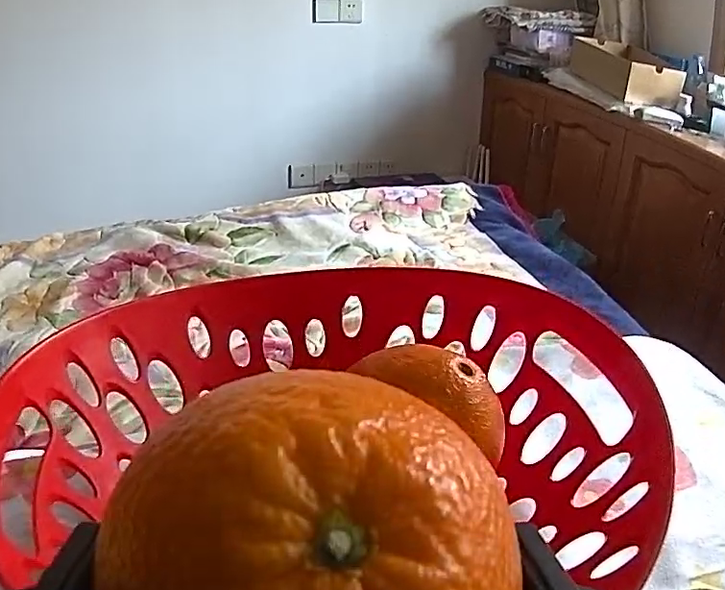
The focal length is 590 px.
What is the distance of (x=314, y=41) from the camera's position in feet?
6.22

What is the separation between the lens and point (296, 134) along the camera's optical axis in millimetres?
2039

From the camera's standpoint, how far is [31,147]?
170.5cm

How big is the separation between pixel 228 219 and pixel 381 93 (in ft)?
3.51

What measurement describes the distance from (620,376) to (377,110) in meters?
2.01

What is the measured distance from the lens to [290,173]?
6.915 ft

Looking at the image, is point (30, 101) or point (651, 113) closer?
point (651, 113)

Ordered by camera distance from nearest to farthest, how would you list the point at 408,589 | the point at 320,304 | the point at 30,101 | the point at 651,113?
1. the point at 408,589
2. the point at 320,304
3. the point at 651,113
4. the point at 30,101

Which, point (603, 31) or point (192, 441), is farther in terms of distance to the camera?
point (603, 31)

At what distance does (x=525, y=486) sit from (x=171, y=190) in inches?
76.30

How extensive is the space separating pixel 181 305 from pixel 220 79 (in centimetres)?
177.6

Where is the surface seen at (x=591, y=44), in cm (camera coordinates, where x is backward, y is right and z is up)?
(-166.6, 73.2, 81.1)

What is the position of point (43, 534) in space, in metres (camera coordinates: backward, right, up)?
(-0.167, -0.108, -0.079)

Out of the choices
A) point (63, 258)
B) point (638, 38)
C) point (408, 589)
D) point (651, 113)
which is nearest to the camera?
point (408, 589)

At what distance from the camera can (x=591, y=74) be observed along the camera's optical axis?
1.68 meters

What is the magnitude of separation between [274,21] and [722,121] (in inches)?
56.68

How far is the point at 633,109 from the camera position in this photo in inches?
59.90

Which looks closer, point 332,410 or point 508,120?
point 332,410

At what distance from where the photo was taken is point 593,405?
1.175 ft

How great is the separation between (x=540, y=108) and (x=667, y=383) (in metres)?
1.72

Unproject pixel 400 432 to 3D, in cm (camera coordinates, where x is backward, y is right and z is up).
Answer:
(-8.3, 0.6, -2.0)

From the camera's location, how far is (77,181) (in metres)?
1.82

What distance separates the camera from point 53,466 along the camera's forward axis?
0.19 m
